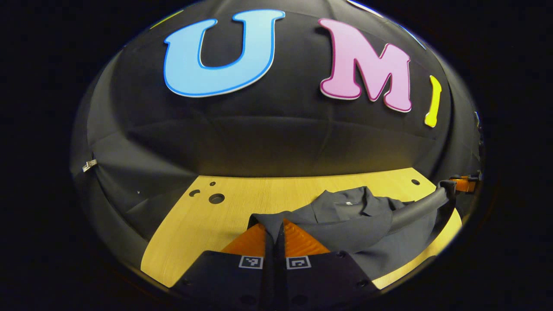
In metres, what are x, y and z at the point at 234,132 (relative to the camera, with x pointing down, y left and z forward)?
(-0.080, 0.113, 0.361)

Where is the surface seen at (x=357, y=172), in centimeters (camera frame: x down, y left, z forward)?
(6.4, -32.7, 48.0)

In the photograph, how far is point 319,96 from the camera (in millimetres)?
294

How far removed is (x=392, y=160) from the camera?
0.426m

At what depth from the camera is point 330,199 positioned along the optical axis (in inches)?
14.87

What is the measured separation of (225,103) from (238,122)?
0.211ft

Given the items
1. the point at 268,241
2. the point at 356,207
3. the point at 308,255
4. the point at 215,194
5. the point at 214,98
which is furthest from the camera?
the point at 215,194

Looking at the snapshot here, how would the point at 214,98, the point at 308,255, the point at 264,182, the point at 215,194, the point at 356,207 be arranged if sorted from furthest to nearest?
1. the point at 264,182
2. the point at 215,194
3. the point at 356,207
4. the point at 214,98
5. the point at 308,255

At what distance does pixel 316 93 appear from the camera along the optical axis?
0.291 m

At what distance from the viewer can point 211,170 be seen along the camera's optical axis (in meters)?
0.477

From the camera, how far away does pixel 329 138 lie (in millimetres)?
375

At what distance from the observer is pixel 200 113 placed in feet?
1.016

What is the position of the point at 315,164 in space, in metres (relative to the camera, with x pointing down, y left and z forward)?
(0.024, -0.132, 0.453)

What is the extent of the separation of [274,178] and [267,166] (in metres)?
0.075

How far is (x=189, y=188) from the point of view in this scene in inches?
17.15

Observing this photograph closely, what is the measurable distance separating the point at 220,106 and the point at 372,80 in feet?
1.347

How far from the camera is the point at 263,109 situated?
1.045 feet

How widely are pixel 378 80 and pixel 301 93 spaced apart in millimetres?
235

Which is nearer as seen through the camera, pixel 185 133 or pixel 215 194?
pixel 185 133

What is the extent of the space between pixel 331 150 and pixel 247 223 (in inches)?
13.46

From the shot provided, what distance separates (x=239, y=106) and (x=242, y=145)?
5.27 inches

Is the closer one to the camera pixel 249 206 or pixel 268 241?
pixel 268 241

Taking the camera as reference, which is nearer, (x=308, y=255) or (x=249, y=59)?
(x=308, y=255)
